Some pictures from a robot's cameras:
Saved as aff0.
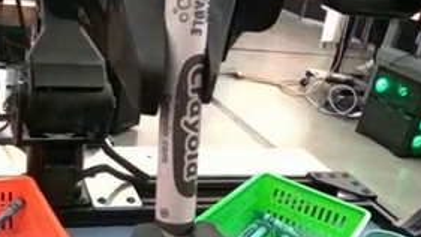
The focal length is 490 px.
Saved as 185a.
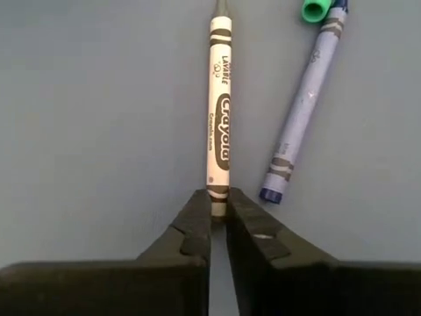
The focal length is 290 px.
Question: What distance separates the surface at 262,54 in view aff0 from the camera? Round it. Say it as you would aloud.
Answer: Five hundred twenty-four centimetres

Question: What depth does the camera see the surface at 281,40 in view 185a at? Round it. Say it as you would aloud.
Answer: Twelve centimetres

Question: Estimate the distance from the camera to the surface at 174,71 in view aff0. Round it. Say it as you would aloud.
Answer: Ten centimetres

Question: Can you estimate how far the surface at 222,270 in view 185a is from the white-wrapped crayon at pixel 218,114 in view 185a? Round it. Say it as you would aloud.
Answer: Six centimetres

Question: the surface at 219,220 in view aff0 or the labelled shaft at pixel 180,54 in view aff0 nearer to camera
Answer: The labelled shaft at pixel 180,54 in view aff0

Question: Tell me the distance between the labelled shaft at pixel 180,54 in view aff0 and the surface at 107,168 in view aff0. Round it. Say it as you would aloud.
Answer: Forty-four centimetres

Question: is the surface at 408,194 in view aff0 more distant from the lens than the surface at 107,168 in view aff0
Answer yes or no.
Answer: Yes

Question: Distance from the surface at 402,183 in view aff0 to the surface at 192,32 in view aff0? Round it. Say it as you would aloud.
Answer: Three hundred three centimetres

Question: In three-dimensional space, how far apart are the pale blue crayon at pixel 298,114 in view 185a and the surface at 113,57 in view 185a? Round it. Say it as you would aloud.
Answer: Eight centimetres

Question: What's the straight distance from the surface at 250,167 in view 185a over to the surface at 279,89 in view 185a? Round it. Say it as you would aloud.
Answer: Three centimetres

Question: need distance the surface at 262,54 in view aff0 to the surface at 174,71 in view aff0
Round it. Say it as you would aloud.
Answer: Five hundred twenty centimetres

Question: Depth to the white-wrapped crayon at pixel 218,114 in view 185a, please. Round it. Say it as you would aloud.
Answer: Eleven centimetres

